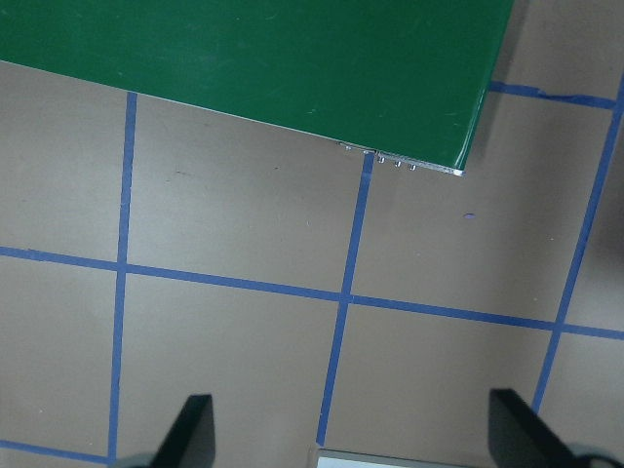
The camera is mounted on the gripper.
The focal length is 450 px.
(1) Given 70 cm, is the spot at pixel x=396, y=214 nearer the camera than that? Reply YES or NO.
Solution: YES
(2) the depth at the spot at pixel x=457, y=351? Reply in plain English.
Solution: The distance from the camera to the spot at pixel x=457, y=351 is 50.6 cm.
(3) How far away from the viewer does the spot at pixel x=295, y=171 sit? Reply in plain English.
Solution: The depth at the spot at pixel x=295, y=171 is 46.4 cm.
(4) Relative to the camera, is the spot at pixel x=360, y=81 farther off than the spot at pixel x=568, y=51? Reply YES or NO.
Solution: NO
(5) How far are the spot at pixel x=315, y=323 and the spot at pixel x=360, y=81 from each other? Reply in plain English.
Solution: The direct distance between the spot at pixel x=315, y=323 and the spot at pixel x=360, y=81 works out to 26.2 cm.
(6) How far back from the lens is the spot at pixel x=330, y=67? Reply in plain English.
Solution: The spot at pixel x=330, y=67 appears at a camera distance of 37.4 cm.
